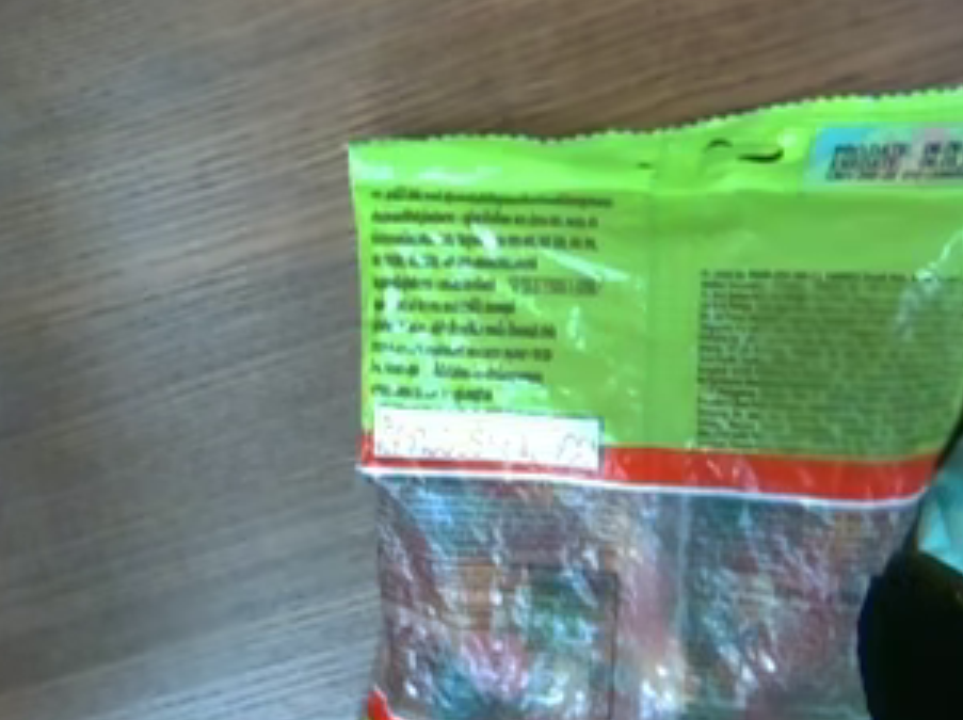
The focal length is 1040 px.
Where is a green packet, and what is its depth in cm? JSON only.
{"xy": [679, 305], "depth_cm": 21.8}
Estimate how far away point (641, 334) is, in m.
0.22
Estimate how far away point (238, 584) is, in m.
0.27
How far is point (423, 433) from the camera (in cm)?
23.1
